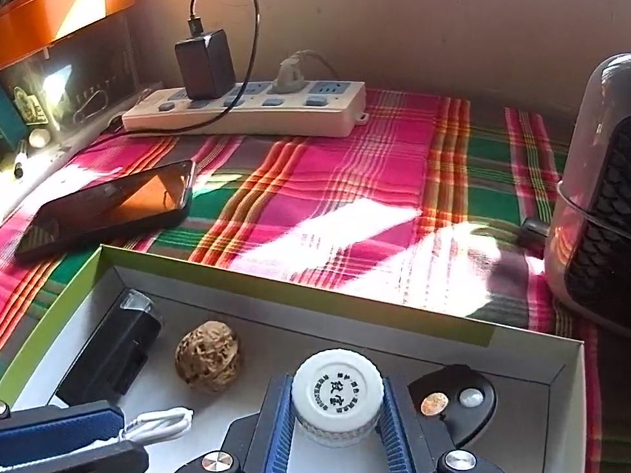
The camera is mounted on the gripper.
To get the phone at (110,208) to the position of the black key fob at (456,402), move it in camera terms 212mm right, 100mm down and 126mm back.
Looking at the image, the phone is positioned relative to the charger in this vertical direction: down.
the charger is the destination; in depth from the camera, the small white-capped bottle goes farther
